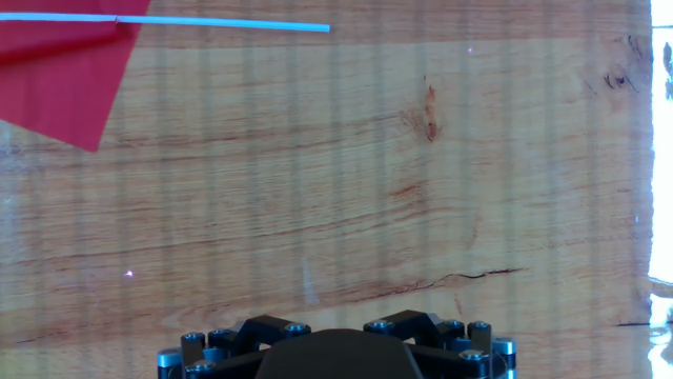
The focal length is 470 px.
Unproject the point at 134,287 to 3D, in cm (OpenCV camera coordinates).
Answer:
(-19.4, 8.6, 44.7)

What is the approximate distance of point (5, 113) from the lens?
44.3 cm

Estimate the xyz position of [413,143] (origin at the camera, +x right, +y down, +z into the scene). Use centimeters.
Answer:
(6.8, -4.9, 43.9)

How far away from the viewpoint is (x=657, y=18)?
0.43 meters

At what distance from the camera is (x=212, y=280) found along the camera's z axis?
44.6cm

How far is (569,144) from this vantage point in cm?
43.7

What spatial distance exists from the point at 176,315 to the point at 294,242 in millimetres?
131

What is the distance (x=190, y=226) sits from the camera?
445 mm

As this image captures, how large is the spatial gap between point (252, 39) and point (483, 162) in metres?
0.24

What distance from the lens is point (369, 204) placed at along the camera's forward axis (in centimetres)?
44.2

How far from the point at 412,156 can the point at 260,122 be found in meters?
0.14

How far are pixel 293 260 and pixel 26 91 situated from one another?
294 millimetres

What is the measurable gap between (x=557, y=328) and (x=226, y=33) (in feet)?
1.35

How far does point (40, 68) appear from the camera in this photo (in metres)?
0.44

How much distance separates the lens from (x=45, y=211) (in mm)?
447

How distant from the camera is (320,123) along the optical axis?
1.445 ft

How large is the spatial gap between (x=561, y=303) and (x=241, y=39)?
0.38 meters

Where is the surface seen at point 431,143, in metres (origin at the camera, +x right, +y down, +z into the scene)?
(0.084, -0.049, 0.439)
